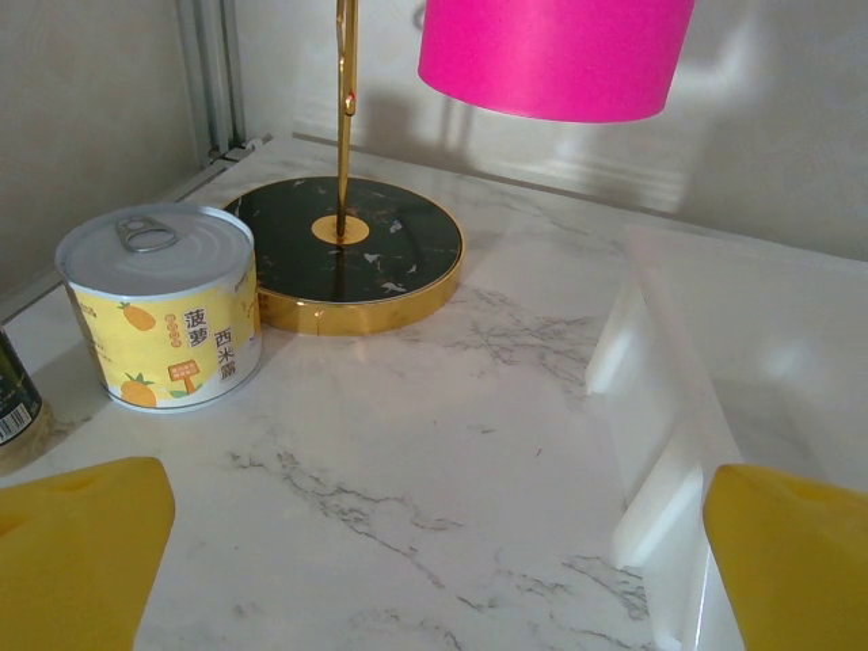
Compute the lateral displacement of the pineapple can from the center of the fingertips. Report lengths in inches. 4.1 to the left
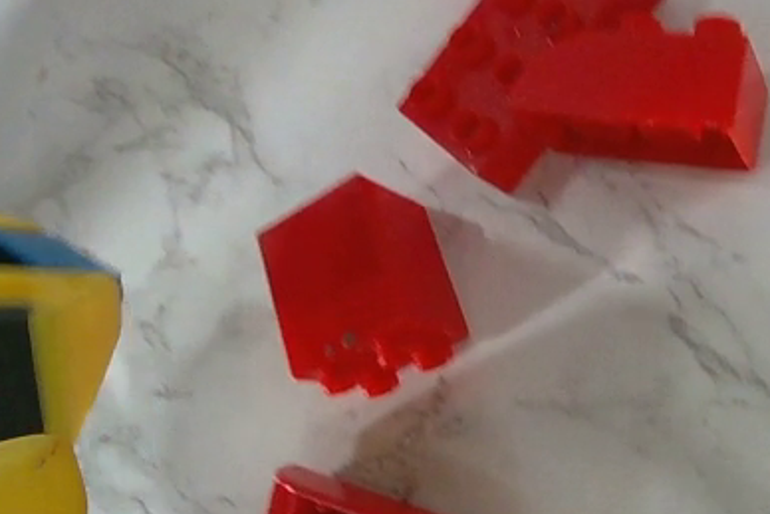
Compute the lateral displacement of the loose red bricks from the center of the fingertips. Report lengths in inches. 0.9 to the right
